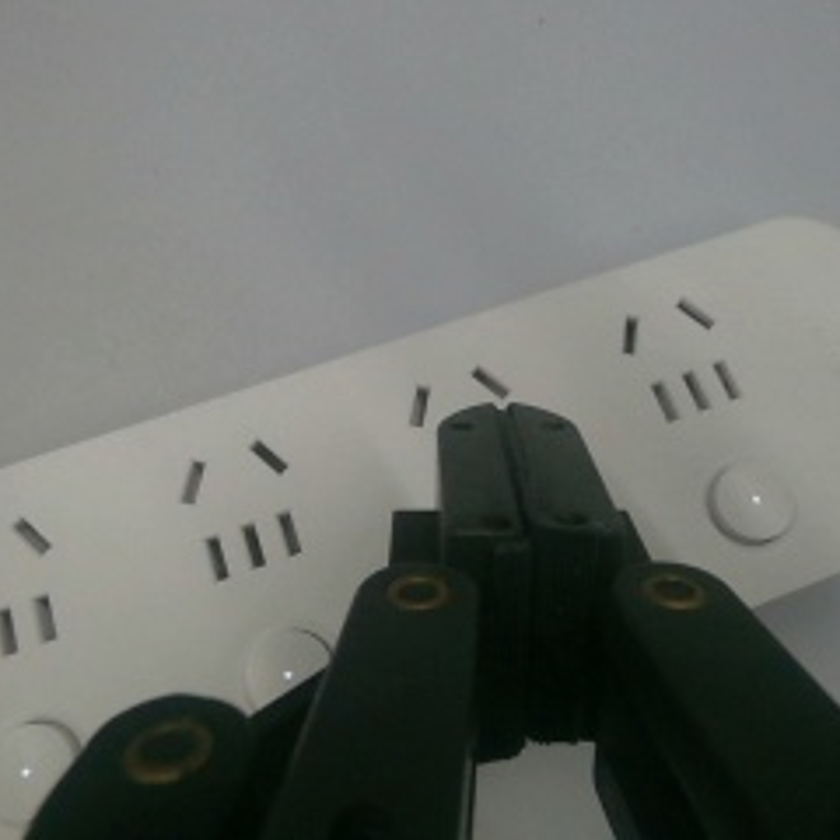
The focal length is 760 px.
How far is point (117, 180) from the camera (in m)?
0.192
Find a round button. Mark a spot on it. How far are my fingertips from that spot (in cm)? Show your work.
Where the fingertips would meet: at (479, 464), depth ≈ 11.2 cm
Round button: at (750, 502), depth ≈ 13.2 cm
Ahead = object depth − fingertip depth = 13.2 − 11.2 = 2.0 cm
Right of the fingertips ≈ 4.9 cm
Down from the fingertips ≈ 0.8 cm
Straight-line distance = √(ahead² + right² + down²) = √(2.0² + 4.9² + 0.8²) = 5.4 cm
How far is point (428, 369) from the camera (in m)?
0.142
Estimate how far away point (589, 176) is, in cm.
19.4
